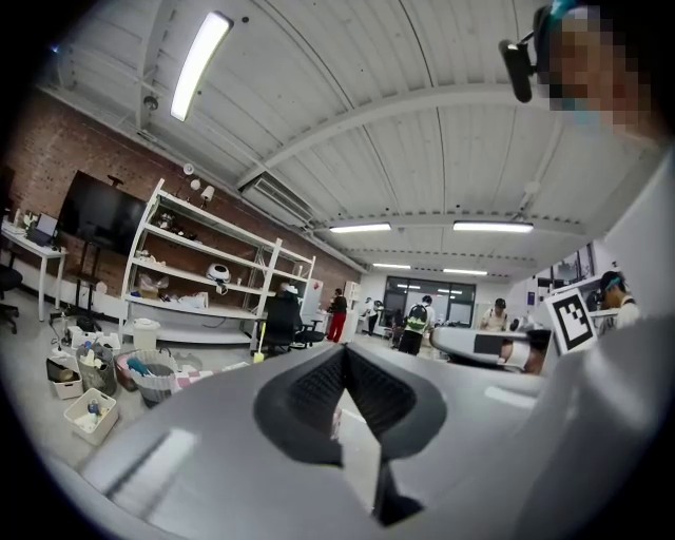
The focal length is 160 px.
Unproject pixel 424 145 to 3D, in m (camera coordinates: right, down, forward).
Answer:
(0.859, -1.271, 1.286)

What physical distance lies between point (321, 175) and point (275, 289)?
2431 mm

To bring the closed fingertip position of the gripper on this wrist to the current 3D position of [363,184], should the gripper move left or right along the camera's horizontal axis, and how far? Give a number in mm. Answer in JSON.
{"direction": "right", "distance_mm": 312}

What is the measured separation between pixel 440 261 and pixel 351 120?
13.983 ft

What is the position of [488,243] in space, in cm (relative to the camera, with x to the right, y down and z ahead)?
(316.8, -52.8, 266.0)

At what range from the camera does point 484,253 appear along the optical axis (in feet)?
10.37

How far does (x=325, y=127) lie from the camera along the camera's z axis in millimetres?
1215

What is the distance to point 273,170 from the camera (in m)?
2.09

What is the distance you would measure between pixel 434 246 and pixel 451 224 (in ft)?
5.20

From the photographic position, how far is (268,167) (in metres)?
1.81

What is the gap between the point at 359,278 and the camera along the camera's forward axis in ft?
22.03

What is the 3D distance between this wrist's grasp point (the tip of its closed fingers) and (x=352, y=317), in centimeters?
546.7

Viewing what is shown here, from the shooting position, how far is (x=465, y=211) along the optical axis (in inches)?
80.37

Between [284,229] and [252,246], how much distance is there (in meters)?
0.87

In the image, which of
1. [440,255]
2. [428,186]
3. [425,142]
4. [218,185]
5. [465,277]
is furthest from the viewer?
[465,277]

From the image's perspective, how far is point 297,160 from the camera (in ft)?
6.22

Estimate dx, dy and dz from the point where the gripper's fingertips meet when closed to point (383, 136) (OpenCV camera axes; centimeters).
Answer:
(42.6, -140.9, 122.4)

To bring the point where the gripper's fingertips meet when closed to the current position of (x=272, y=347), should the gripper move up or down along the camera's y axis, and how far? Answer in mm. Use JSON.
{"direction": "down", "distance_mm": 1178}

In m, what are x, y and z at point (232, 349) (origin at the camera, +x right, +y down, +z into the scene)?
(-1.699, 1.285, 2.032)

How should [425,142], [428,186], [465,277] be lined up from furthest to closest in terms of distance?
[465,277]
[428,186]
[425,142]

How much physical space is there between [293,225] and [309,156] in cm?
187.3

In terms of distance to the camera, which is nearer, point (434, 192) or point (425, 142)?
point (425, 142)

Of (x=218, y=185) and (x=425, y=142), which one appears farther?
(x=218, y=185)

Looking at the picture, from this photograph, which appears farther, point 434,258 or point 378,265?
point 378,265

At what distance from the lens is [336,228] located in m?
2.96

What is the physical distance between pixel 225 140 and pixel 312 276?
356.0 centimetres

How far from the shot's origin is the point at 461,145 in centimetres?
111.7
